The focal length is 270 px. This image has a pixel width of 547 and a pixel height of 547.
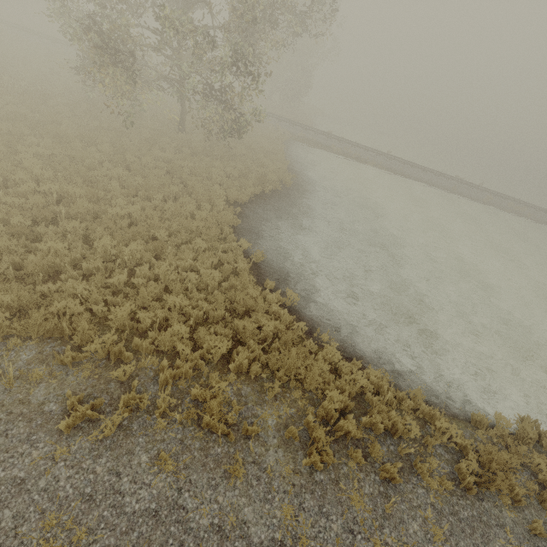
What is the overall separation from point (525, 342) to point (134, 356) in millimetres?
14979

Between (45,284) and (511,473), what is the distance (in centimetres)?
1172

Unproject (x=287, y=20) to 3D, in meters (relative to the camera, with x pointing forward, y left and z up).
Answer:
(13.61, -0.70, 12.61)

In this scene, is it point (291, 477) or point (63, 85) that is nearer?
point (291, 477)

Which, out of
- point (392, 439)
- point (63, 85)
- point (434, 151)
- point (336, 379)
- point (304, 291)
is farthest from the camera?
point (434, 151)

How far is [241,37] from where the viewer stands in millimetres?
15297

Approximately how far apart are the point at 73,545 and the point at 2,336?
4093mm

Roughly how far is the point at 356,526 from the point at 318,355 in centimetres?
344

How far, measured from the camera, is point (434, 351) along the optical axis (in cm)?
942

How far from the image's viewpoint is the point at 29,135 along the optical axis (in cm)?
1215

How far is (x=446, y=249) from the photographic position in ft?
56.3

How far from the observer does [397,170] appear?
2884 centimetres

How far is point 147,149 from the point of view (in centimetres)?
1435

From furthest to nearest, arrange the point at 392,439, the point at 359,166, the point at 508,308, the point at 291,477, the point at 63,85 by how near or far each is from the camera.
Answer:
the point at 359,166 → the point at 63,85 → the point at 508,308 → the point at 392,439 → the point at 291,477

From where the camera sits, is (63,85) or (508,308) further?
(63,85)

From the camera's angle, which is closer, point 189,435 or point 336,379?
point 189,435

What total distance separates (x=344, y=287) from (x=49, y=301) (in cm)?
906

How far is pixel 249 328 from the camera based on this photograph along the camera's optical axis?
264 inches

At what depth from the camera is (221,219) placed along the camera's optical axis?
36.4 ft

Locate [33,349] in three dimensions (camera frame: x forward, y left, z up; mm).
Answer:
(5461, 4787, -1527)

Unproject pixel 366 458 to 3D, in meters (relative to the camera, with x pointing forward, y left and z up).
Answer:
(5.64, -1.91, -3.82)

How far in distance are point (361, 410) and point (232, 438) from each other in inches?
128

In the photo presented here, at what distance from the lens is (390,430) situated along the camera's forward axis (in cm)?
626
